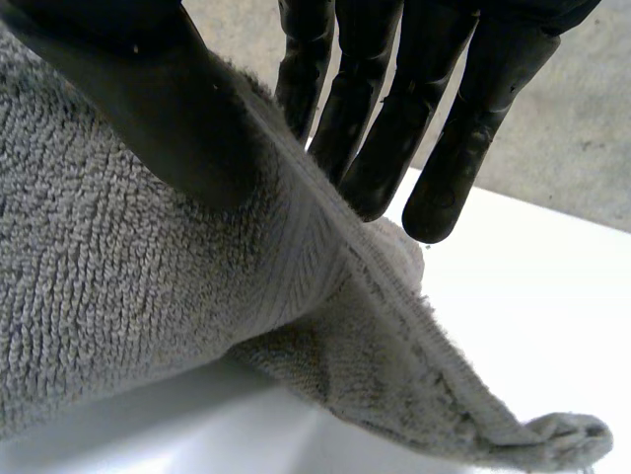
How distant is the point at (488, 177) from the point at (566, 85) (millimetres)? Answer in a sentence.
Between the point at (566, 85) and the point at (488, 177), the distance is 167 mm.
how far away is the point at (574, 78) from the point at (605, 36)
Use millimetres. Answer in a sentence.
The actual distance between the point at (605, 36) and the point at (574, 78) is close to 59 mm.
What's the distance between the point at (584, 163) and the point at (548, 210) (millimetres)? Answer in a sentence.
The vector from the point at (584, 163) to the point at (548, 210) has a length of 86 mm.
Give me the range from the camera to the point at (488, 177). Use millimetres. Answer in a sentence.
Seen from the camera, the point at (488, 177) lies at a depth of 646 mm.
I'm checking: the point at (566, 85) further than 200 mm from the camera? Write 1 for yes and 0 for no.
1
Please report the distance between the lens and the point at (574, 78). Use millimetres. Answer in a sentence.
In camera coordinates, the point at (574, 78) has a depth of 554 mm.
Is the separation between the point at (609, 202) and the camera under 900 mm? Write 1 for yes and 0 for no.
1
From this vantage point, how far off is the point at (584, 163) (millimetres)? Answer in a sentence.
The point at (584, 163) has a depth from the camera of 579 mm.
